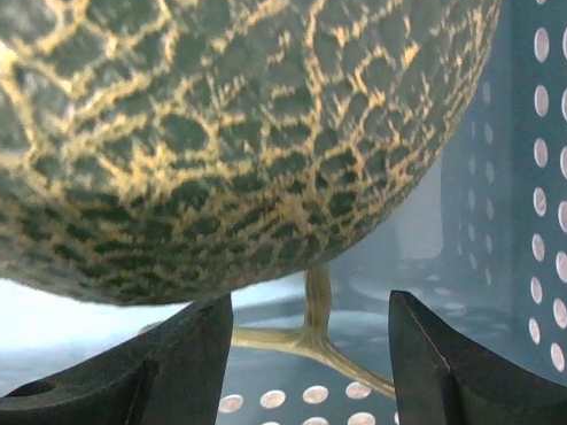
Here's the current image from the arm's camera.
how much left or right till im lined up with the dark green netted melon located at (133, 132)
A rough figure will do.
Answer:
17 millimetres to the left
From the camera, how far is the dark green netted melon located at (133, 132)? A rough figure will do.
Answer:
roughly 58 millimetres
